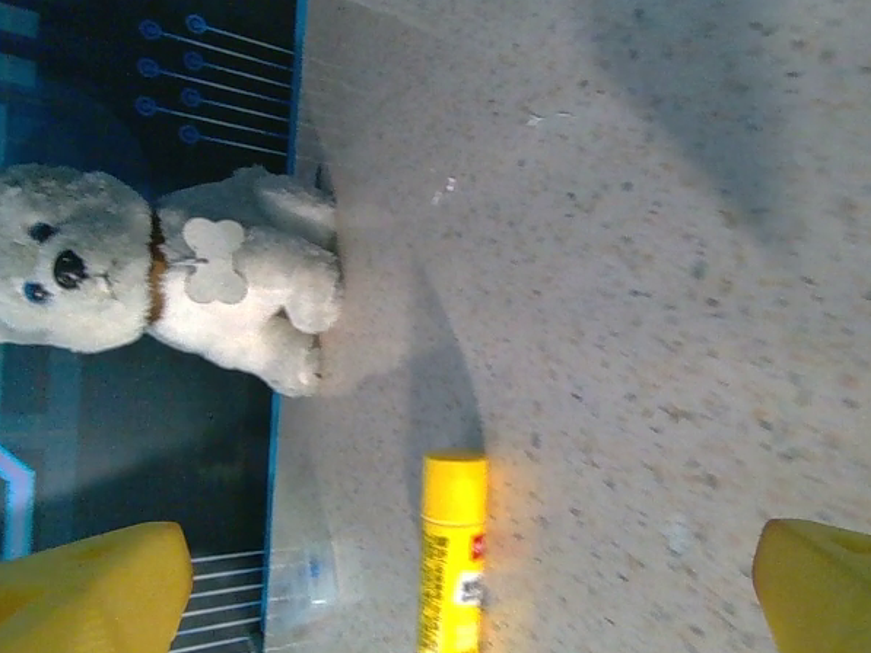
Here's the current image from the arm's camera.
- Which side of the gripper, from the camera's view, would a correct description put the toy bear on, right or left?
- left
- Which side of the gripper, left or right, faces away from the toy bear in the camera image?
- right
